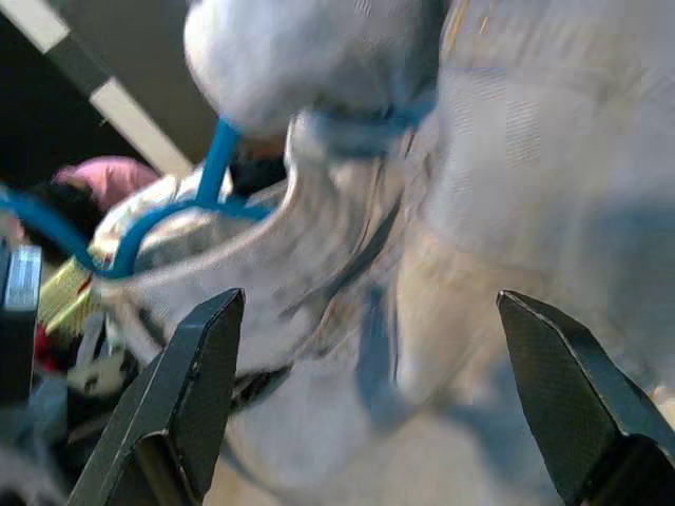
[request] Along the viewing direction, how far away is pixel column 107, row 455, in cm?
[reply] about 6.3 cm
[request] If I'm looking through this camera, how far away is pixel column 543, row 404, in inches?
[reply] about 3.4 in
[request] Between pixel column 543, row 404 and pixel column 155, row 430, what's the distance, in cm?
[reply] about 7.5 cm
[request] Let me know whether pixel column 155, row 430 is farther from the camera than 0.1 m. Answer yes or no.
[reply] no
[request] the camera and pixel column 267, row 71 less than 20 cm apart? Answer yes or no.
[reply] yes
